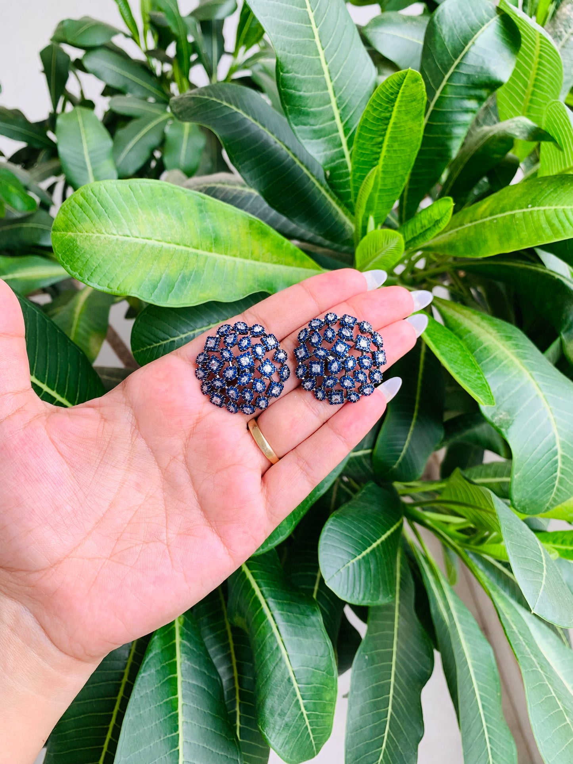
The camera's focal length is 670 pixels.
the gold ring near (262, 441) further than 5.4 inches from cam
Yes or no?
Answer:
Yes.
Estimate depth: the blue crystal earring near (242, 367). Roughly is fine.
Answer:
~10 inches.
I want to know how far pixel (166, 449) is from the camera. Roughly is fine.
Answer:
~10 inches.
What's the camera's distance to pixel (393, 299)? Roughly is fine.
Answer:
~11 inches.
